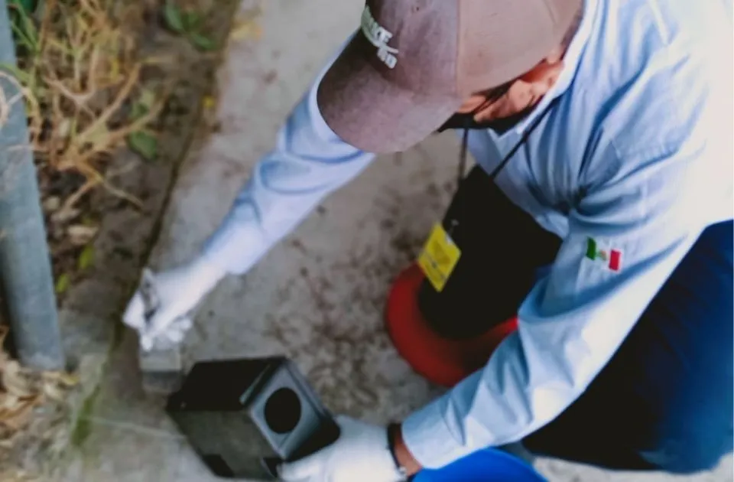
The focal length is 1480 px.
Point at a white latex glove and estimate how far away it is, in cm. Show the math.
Position in the image: (170, 302)
Endpoints: (139, 333), (209, 262)
Size in the image = √((209 − 139)² + (333 − 262)²) = 100 px
True size ≈ 13.4 cm
Distance = focal length × true size ÷ size in the image = 1480 × 13.4 ÷ 100 = 198.3 cm
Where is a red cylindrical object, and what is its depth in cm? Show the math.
Position in the image: (428, 342)
Endpoints: (387, 304), (482, 366)
Size in the image = √((482 − 387)² + (366 − 304)²) = 113 px
True size ≈ 16.7 cm
Distance = focal length × true size ÷ size in the image = 1480 × 16.7 ÷ 113 = 218.7 cm
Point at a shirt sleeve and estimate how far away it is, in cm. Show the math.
Position in the image: (570, 311)
Endpoints: (437, 467), (699, 152)
Size in the image = √((699 − 437)² + (467 − 152)²) = 410 px
True size ≈ 46.4 cm
Distance = focal length × true size ÷ size in the image = 1480 × 46.4 ÷ 410 = 167.5 cm
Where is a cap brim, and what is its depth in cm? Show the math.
Position in the image: (377, 103)
Endpoints: (323, 77), (433, 131)
Size in the image = √((433 − 323)² + (131 − 77)²) = 123 px
True size ≈ 13.1 cm
Distance = focal length × true size ÷ size in the image = 1480 × 13.1 ÷ 123 = 157.6 cm
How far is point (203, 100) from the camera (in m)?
2.36
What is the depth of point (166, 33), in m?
2.40
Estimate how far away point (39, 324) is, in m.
1.91
